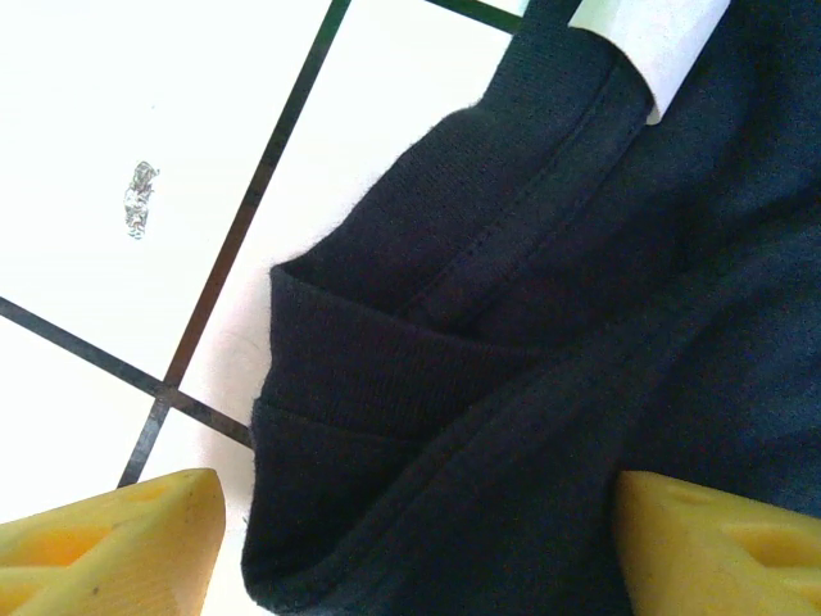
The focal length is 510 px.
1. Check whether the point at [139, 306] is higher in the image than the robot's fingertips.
Yes.
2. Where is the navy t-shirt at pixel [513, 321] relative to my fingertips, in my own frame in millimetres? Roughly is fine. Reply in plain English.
The navy t-shirt at pixel [513, 321] is 19 mm to the right, 26 mm up and 19 mm forward.
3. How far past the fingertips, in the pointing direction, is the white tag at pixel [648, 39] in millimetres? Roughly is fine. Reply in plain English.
30 mm or so.
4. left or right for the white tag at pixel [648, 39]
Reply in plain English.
Right!
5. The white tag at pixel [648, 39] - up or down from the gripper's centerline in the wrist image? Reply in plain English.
Up, toward the white tag at pixel [648, 39].
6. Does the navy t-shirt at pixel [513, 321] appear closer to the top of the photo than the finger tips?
Yes.
